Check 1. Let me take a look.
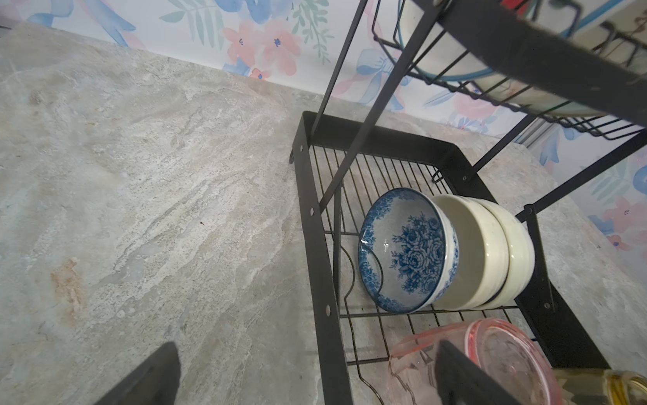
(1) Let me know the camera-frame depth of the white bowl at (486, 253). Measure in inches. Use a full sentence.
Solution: The camera depth at the white bowl at (486, 253) is 9.4 inches.
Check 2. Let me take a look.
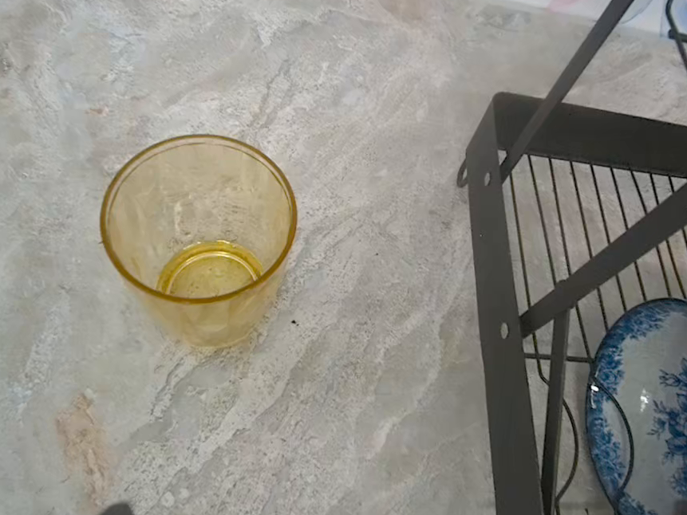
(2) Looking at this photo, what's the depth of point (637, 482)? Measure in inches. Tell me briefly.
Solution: The camera is separated from point (637, 482) by 11.5 inches.
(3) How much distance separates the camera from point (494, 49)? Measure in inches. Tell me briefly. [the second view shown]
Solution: The camera depth at point (494, 49) is 18.4 inches.
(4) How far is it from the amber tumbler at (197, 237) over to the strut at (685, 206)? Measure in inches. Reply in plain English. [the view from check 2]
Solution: Straight-line distance, the amber tumbler at (197, 237) to the strut at (685, 206): 10.4 inches.
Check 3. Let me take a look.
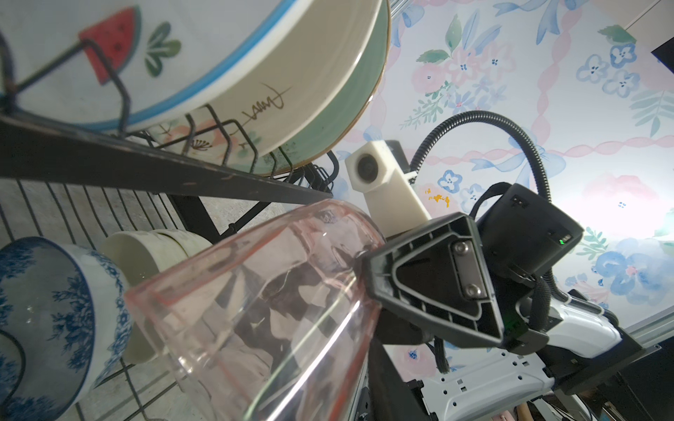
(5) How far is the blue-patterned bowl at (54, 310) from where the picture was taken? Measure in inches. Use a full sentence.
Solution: In camera coordinates, the blue-patterned bowl at (54, 310) has a depth of 7.8 inches.
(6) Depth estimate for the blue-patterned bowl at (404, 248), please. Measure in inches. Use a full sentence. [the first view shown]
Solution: From the lens, the blue-patterned bowl at (404, 248) is about 12.2 inches away.
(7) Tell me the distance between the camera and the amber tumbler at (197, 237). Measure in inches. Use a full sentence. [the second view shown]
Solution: The distance between the lens and the amber tumbler at (197, 237) is 13.3 inches.
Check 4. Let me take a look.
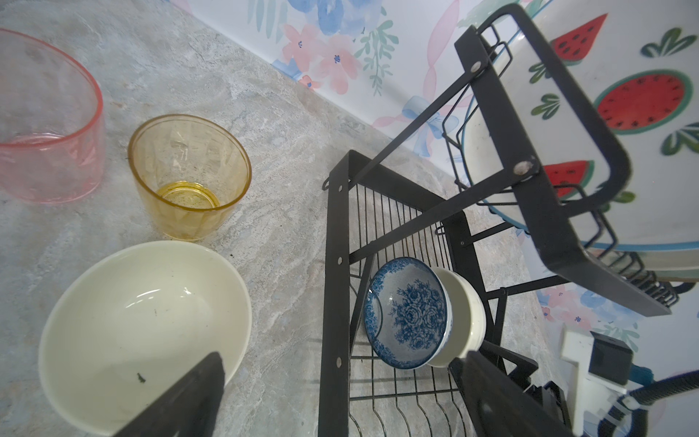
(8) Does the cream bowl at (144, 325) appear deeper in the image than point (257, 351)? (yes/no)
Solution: No
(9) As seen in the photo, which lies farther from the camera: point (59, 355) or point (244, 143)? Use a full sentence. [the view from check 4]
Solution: Between point (59, 355) and point (244, 143), the object deeper in the scene is point (244, 143).
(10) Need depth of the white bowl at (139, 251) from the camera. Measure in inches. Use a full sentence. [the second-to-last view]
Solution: The white bowl at (139, 251) is at a depth of 8.1 inches.
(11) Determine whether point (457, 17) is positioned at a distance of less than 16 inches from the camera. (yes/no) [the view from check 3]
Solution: No
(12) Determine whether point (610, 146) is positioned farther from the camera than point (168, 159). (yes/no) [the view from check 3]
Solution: Yes
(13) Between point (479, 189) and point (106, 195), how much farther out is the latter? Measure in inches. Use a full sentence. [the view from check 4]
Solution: Point (106, 195) is more remote from the camera than point (479, 189) by 2.6 inches.
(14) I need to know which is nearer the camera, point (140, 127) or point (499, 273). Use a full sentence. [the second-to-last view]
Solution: The nearer to the camera, of point (140, 127) and point (499, 273), is point (140, 127).
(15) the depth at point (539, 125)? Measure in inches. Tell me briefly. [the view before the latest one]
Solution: Point (539, 125) appears at a camera distance of 24.0 inches.
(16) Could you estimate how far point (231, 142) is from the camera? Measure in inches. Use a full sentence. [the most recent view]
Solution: From the look of it, point (231, 142) is 8.7 inches from the camera.
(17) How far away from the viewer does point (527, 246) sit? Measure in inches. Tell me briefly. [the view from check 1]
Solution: Along the camera's viewing axis, point (527, 246) is 10.4 inches out.
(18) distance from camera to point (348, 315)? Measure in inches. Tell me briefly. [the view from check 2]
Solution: Point (348, 315) sits 13.3 inches from the camera.
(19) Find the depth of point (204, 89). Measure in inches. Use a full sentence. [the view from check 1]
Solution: Seen from the camera, point (204, 89) lies at a depth of 16.8 inches.
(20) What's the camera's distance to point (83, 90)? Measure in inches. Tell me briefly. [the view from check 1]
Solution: The distance between the lens and point (83, 90) is 13.2 inches.
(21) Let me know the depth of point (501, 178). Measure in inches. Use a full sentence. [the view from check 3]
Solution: Seen from the camera, point (501, 178) lies at a depth of 25.2 inches.
